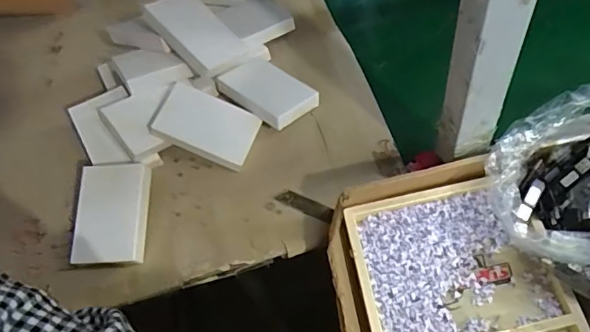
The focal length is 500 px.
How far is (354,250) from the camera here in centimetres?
51.0

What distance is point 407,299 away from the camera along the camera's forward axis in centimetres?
47.9

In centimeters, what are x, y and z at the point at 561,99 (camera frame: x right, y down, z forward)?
(26.9, -6.8, 47.7)

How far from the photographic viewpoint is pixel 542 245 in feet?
1.444

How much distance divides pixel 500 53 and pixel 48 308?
37.7cm

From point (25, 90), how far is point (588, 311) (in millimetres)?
761

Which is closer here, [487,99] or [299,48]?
[487,99]

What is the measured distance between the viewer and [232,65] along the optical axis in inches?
26.30

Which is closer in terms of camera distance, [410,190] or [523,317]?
[523,317]

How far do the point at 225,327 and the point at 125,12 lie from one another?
1.712 ft

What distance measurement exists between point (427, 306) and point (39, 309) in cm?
32.4

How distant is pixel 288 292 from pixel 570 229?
0.481 meters

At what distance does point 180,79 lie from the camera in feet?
2.138

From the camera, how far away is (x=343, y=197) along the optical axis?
19.89 inches

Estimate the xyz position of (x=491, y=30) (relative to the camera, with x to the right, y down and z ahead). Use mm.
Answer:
(148, -102, 364)

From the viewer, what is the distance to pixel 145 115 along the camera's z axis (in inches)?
24.43

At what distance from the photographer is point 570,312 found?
434 millimetres

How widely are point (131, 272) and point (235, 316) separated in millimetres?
291

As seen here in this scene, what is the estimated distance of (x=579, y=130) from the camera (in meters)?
0.498

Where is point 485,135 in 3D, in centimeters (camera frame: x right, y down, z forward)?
(19.1, -3.1, 48.3)

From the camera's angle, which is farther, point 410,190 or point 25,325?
point 410,190

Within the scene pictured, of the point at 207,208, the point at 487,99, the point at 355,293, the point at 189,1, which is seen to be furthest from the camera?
the point at 189,1

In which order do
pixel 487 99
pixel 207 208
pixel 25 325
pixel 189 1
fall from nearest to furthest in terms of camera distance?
1. pixel 25 325
2. pixel 487 99
3. pixel 207 208
4. pixel 189 1
